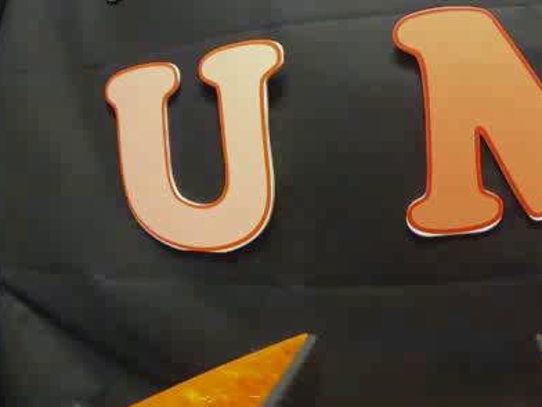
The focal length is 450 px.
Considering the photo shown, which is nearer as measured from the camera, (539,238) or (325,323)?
(539,238)

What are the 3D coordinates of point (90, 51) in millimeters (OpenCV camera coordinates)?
(-361, -295, 744)

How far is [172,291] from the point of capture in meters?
0.724

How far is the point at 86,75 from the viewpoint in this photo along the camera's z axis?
750mm

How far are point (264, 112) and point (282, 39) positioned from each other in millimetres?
123

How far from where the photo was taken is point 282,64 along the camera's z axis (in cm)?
60.2

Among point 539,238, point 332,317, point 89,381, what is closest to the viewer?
point 539,238

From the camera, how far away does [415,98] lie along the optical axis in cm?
54.5

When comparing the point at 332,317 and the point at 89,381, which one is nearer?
the point at 332,317

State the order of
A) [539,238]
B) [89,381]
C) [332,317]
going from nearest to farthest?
[539,238] → [332,317] → [89,381]

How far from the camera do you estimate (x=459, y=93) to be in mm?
515

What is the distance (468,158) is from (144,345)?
0.660 metres

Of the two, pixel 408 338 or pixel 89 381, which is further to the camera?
pixel 89 381

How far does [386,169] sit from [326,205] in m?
0.100

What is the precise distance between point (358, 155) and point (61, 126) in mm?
565

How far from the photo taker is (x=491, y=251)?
0.541 m

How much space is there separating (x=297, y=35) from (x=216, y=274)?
422 mm

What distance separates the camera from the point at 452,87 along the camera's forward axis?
51.7 centimetres

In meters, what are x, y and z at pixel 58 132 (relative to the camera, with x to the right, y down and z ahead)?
(-0.417, -0.133, 0.771)

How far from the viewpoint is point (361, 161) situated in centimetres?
58.1

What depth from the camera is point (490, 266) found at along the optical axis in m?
0.545

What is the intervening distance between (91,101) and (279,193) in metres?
0.411

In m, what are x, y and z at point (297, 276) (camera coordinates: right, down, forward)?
(0.035, 0.119, 0.641)
